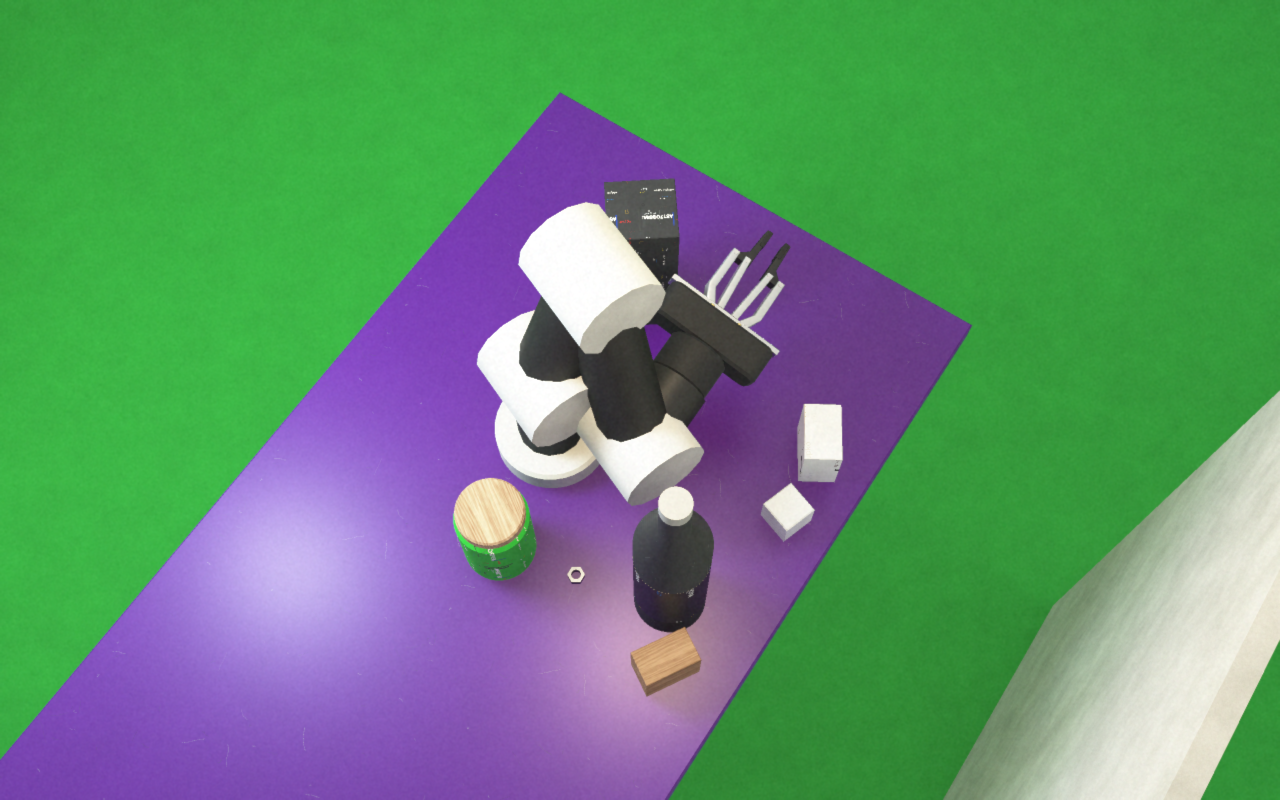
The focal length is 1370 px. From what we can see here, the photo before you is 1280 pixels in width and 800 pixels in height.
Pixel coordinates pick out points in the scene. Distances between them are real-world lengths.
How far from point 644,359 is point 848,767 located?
0.965 meters

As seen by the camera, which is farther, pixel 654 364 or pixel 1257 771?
pixel 1257 771

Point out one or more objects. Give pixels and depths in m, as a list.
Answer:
- jar (495, 529): 1.351 m
- bottle (672, 563): 1.242 m

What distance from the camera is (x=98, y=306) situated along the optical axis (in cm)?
231.7

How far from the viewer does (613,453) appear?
1.358 m

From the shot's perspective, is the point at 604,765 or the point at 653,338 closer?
the point at 604,765

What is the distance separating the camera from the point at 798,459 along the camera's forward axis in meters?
1.500

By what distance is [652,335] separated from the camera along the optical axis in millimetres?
1569

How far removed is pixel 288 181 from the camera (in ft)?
7.919

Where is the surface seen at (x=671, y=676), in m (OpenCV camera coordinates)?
(0.031, 0.276, 1.371)

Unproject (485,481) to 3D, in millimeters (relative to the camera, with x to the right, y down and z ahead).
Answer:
(-154, 81, 1370)

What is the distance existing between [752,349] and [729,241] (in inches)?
9.84

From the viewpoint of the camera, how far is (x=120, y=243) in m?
2.365

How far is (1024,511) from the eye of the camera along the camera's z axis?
216.8 centimetres

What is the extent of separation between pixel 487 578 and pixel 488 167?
3.770ft

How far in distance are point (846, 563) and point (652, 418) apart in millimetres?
883

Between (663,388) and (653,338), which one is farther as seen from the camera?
(653,338)

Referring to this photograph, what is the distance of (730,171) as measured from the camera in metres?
2.420
